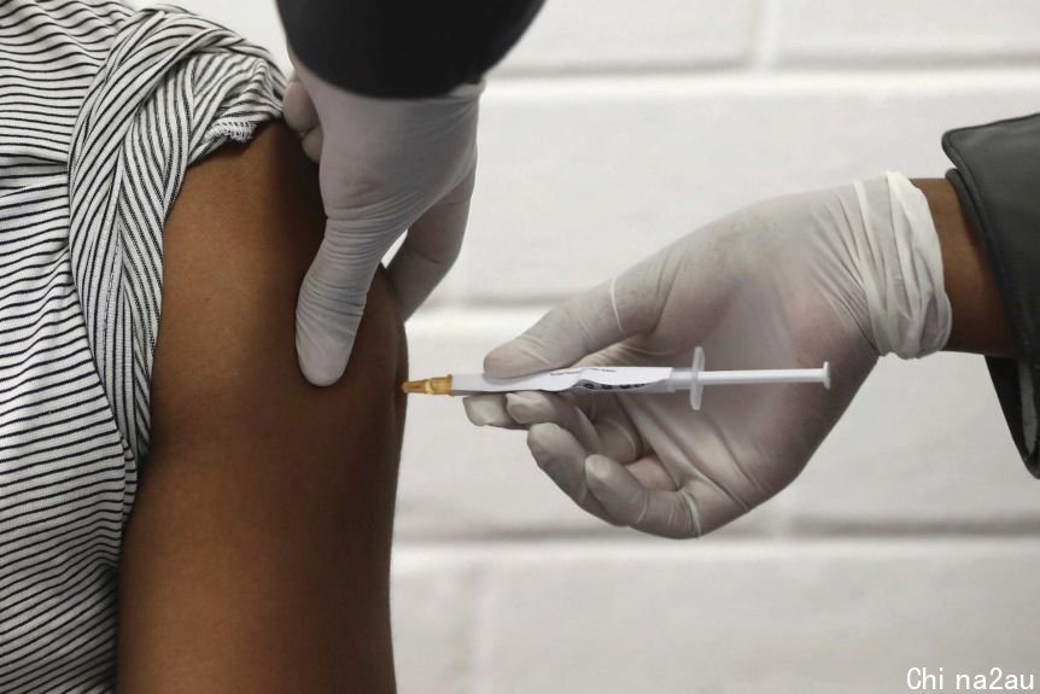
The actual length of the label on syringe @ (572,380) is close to 2.8 inches.
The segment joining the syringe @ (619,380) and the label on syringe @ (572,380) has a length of 0.7 inches.
